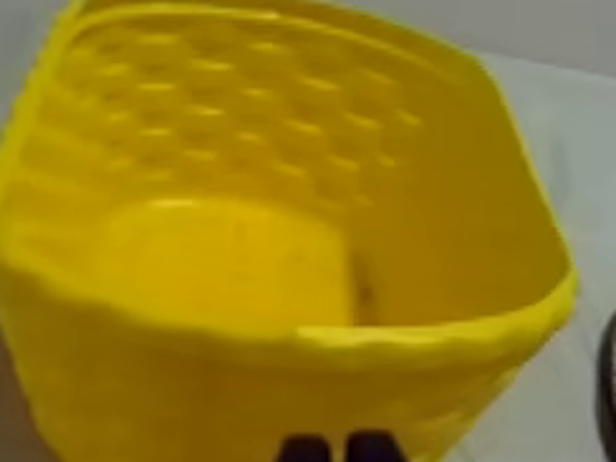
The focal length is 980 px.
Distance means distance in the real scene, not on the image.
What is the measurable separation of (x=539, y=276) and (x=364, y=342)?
0.094 metres

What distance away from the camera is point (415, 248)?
44.3 centimetres

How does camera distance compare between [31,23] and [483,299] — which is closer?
[483,299]

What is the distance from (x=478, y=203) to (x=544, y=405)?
0.102 metres

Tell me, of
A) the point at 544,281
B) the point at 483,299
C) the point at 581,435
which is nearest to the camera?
the point at 544,281

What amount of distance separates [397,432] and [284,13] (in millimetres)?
234

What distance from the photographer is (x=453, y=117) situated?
43.6 centimetres

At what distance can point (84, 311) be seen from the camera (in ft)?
0.818

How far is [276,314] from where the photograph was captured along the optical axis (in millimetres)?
435

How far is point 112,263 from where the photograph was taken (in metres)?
0.435

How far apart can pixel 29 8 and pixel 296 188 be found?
0.279 meters

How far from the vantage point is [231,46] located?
0.448 metres

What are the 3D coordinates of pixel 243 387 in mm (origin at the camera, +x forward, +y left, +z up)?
(257, 17, -41)

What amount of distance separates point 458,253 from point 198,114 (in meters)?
0.145

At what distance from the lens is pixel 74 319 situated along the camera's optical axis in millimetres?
253

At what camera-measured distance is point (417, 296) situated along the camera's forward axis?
0.423m

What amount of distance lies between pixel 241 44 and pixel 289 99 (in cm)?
3.7

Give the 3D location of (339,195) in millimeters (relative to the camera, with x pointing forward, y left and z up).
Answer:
(483, -16, 17)

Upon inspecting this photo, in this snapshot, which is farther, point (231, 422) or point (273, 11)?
point (273, 11)

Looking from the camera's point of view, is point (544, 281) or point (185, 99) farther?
point (185, 99)

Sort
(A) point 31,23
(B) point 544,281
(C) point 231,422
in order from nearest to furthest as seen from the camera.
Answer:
1. (C) point 231,422
2. (B) point 544,281
3. (A) point 31,23

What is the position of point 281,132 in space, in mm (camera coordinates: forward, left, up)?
(474, 13, 48)

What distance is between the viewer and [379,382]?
0.859 ft
